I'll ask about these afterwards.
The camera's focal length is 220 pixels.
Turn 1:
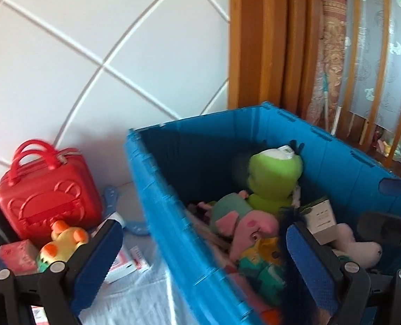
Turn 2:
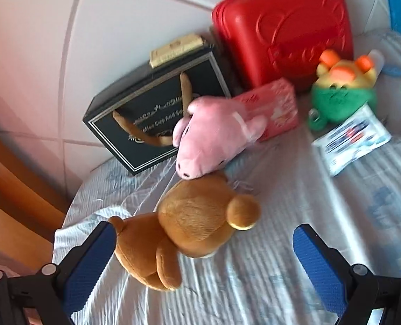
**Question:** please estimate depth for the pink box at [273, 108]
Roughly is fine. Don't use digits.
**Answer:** thirty-three centimetres

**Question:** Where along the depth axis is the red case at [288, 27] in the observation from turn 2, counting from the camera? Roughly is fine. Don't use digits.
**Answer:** thirty centimetres

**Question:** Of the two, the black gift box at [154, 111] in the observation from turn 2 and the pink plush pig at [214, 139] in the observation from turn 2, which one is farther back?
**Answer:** the black gift box

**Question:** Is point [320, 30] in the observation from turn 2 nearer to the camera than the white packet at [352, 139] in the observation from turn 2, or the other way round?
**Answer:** the white packet at [352, 139] in the observation from turn 2

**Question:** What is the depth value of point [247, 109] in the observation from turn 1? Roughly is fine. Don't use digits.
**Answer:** fifty-nine centimetres

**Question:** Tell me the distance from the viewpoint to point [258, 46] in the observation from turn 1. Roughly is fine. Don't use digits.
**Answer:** sixty-eight centimetres

